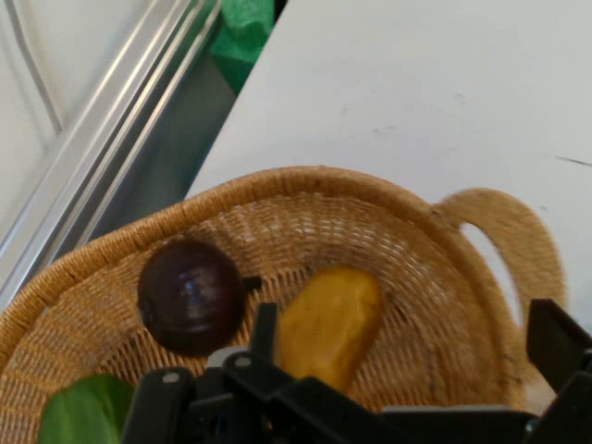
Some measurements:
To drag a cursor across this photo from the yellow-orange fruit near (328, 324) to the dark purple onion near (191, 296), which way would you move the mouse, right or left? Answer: left
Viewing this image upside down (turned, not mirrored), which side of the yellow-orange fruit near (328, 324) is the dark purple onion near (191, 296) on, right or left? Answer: right
